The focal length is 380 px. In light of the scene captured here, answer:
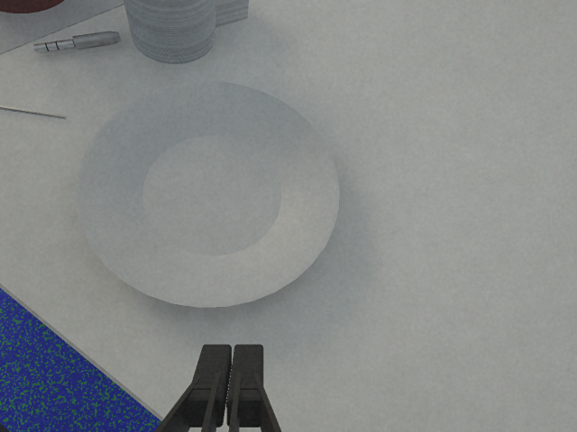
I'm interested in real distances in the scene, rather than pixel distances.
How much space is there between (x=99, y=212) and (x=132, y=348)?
8.3 cm

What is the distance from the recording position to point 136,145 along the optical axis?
258 millimetres

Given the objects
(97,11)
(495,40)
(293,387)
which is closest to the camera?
(293,387)

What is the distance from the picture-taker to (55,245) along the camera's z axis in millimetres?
230

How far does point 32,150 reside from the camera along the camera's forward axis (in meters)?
0.255

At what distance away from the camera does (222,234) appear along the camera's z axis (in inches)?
9.78

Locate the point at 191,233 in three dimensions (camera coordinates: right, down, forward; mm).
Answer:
(-64, 11, 245)

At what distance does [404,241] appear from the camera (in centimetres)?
27.4

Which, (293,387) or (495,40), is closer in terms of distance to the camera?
(293,387)

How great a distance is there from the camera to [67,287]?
221 mm

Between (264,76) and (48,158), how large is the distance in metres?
0.178

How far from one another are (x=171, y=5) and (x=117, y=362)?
0.237 metres

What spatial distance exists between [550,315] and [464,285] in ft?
0.200

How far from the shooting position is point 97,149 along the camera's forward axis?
0.794ft

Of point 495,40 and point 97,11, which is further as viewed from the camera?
point 495,40

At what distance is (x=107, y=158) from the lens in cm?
24.4

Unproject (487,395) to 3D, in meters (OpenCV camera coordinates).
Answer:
(0.120, 0.109, 0.238)

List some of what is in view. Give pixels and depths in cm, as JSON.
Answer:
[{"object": "plug", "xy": [80, 41], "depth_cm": 29.3}]
